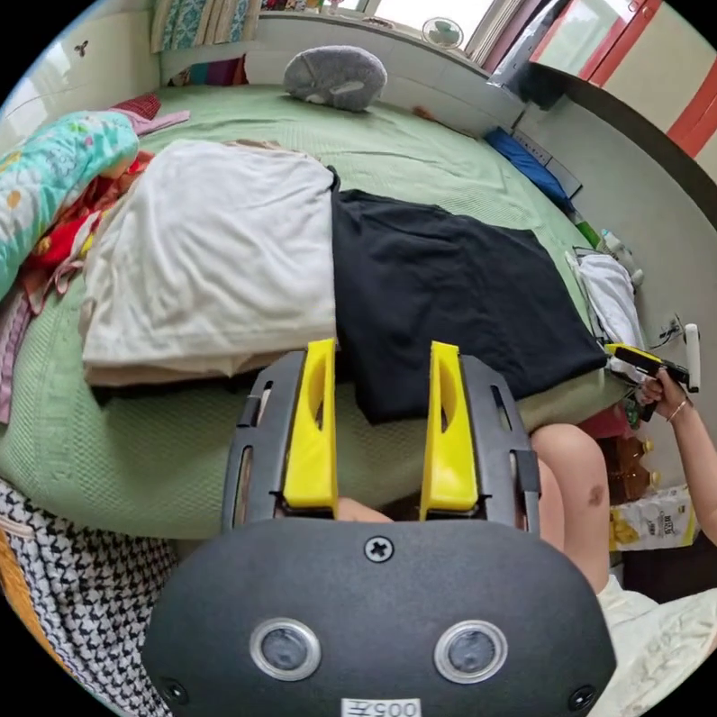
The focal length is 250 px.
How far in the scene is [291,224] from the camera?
0.280 metres

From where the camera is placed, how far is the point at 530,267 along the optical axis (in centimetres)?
52.2

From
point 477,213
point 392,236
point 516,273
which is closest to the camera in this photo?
point 392,236

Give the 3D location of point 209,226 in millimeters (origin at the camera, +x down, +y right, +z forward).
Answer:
(-132, -155, 215)

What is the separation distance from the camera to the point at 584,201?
98.9 centimetres

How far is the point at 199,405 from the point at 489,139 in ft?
7.333

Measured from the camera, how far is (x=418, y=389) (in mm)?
308

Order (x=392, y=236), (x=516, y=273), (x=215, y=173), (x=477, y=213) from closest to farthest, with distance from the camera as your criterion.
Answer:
(x=215, y=173) < (x=392, y=236) < (x=516, y=273) < (x=477, y=213)

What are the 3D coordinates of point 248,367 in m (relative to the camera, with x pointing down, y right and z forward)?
(0.009, -0.109, 0.238)

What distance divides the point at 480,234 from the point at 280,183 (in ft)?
1.526

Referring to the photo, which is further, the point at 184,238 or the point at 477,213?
the point at 477,213

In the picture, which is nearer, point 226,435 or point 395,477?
point 226,435

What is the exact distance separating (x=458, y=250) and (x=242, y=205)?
1.357 feet

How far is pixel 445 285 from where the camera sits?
1.386 ft

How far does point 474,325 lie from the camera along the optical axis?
0.401m

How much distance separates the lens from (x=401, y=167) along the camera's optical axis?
0.606m

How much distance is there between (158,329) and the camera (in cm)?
17.8

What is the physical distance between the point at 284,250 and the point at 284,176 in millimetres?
163

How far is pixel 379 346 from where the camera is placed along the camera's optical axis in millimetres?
290

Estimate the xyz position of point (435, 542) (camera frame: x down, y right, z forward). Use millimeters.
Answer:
(41, 16, 46)

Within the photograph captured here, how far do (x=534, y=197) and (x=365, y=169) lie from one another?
39.09 inches

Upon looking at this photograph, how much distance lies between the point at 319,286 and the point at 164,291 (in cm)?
15.1

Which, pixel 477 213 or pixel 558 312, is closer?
pixel 558 312
